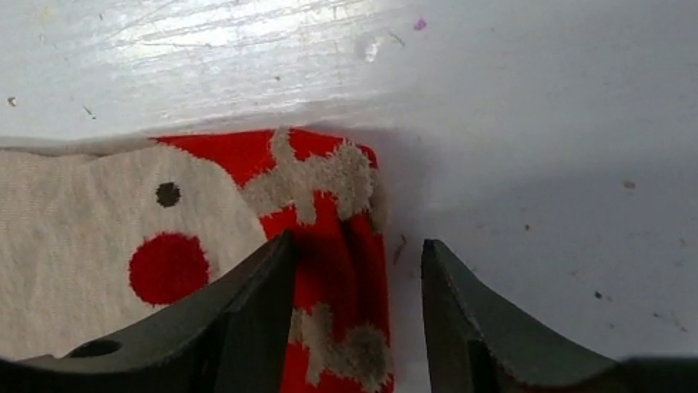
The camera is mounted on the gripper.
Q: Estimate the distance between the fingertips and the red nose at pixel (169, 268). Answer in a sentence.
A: The red nose at pixel (169, 268) is located 6.1 centimetres from the end effector's fingertips.
